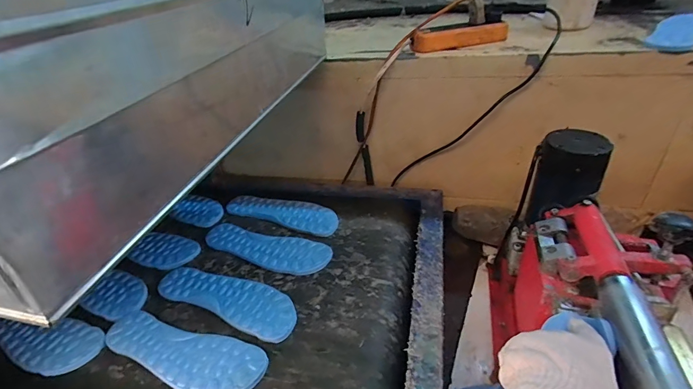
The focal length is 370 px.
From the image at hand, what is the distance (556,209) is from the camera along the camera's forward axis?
0.505 metres

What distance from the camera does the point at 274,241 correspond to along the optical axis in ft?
2.263

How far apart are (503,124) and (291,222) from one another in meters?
0.449

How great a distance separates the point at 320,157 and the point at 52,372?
1.869ft

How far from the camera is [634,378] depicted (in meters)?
0.312

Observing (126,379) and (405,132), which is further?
(405,132)

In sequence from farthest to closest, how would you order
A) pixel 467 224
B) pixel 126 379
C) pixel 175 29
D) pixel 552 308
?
pixel 467 224 → pixel 126 379 → pixel 552 308 → pixel 175 29

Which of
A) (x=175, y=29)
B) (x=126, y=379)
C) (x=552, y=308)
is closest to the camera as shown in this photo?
(x=175, y=29)

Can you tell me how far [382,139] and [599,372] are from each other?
0.554 meters

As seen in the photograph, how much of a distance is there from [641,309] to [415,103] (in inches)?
19.15

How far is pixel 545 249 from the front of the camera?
18.25 inches

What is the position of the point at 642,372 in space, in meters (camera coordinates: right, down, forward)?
(0.246, 0.148, 0.309)

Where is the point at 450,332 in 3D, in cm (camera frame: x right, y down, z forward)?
(18.3, 24.4, 65.7)

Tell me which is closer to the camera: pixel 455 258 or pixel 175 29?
pixel 175 29

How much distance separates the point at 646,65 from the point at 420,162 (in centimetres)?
40.3

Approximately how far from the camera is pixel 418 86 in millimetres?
695

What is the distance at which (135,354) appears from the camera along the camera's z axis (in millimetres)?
516

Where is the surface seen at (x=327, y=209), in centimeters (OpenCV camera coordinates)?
(-3.8, 3.0, 75.8)

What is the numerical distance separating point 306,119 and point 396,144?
0.196 metres

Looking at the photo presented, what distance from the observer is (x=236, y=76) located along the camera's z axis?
378mm

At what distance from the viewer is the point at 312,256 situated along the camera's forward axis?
2.129 ft

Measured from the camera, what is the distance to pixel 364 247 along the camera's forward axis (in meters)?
0.670

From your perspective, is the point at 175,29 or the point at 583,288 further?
the point at 583,288
